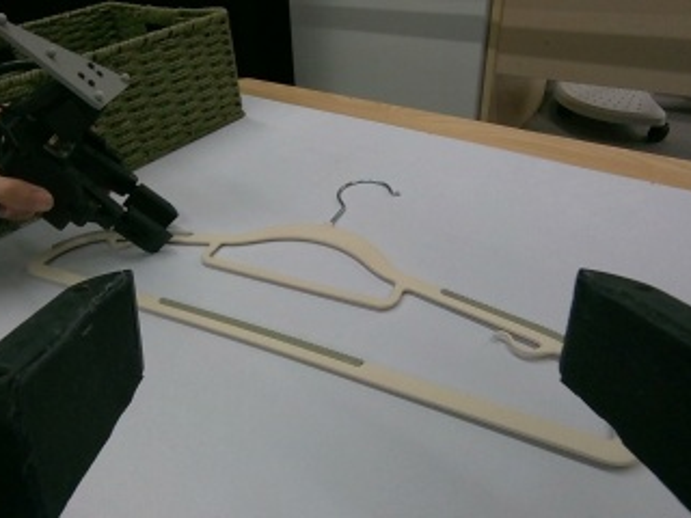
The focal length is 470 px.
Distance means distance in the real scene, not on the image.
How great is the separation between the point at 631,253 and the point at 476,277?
0.106 metres

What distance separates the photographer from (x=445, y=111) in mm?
1602

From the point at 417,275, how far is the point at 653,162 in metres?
0.292

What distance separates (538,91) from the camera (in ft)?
6.249

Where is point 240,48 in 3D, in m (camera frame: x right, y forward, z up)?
(-0.329, 1.444, 0.661)

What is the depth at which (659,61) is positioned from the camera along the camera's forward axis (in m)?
1.245

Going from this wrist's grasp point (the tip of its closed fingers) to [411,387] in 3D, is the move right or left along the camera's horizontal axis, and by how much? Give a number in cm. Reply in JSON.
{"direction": "right", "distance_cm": 3.5}

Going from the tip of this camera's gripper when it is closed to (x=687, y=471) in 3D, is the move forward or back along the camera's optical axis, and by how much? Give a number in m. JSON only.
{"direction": "back", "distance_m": 0.039}

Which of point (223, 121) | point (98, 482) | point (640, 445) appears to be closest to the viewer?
point (640, 445)

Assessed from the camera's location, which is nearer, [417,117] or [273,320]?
[273,320]

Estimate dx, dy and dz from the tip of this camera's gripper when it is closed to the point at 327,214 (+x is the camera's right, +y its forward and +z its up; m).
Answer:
(-0.016, 0.277, 0.043)

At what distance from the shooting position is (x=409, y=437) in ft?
0.760

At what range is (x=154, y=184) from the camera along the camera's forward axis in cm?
45.3

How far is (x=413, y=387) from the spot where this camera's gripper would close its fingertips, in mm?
156

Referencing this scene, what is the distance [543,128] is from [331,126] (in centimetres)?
154.9

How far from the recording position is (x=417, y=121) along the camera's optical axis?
0.572 metres

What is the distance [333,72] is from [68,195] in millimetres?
1562

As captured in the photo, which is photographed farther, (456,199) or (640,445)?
(456,199)

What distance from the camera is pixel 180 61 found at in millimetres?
477

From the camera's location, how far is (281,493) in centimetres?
21.2

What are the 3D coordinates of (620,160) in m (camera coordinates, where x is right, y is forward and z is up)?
(0.261, 0.466, 0.094)

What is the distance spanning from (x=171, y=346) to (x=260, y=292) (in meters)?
0.068

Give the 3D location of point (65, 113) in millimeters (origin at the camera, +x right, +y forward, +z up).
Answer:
(-187, 299, 98)

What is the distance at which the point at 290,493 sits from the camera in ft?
0.695

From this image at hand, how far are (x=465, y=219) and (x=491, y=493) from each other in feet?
0.700

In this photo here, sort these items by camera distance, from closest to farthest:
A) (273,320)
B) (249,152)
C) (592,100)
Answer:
(273,320) < (249,152) < (592,100)
